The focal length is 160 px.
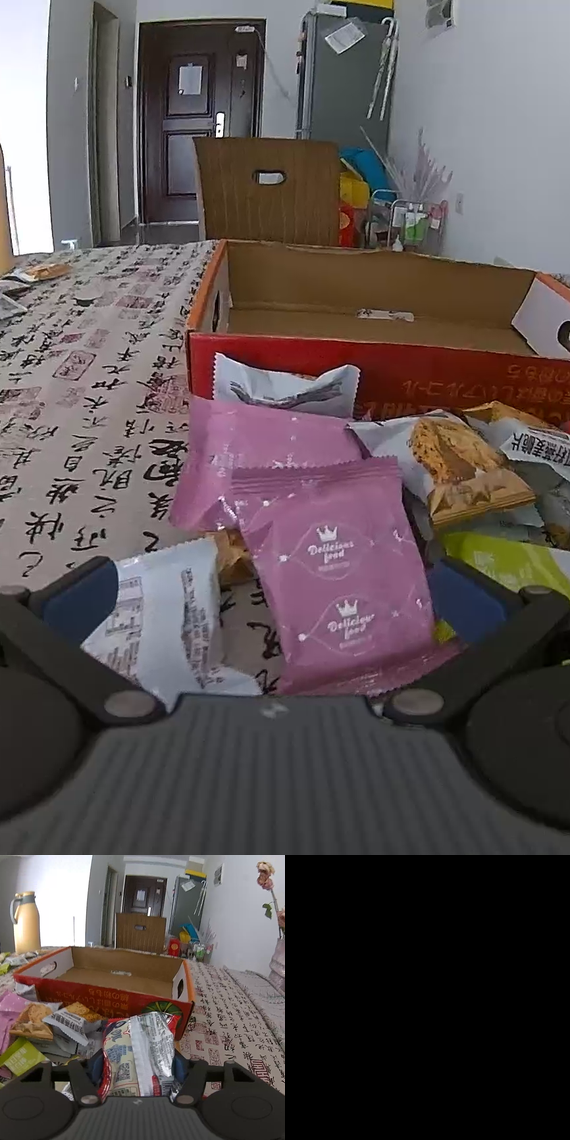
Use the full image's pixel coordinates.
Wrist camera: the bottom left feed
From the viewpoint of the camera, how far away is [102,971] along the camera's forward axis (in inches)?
17.63

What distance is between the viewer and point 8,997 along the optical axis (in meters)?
0.210

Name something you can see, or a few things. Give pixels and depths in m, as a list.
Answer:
- box (116, 999): 0.222 m
- red packet (140, 1052): 0.117 m

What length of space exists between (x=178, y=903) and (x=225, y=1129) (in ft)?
10.435

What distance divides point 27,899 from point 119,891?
162.01 inches

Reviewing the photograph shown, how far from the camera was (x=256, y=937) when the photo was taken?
35.22 inches

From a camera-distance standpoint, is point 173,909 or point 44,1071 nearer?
point 44,1071

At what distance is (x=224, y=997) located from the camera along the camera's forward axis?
408 millimetres

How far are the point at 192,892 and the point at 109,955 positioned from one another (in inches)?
113.35

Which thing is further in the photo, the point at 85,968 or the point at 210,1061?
the point at 85,968

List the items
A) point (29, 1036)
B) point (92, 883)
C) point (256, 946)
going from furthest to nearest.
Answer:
point (92, 883) → point (256, 946) → point (29, 1036)

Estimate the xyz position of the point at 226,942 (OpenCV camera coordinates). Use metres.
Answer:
(0.855, -0.586, 1.456)

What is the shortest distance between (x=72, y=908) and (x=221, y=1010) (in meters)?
2.964

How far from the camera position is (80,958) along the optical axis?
446 mm

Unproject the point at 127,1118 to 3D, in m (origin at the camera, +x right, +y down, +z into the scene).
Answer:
(-0.005, 0.039, 0.042)

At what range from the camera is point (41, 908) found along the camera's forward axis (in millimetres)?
2373

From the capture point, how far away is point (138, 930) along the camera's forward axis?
1175 mm

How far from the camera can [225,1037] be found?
261 mm
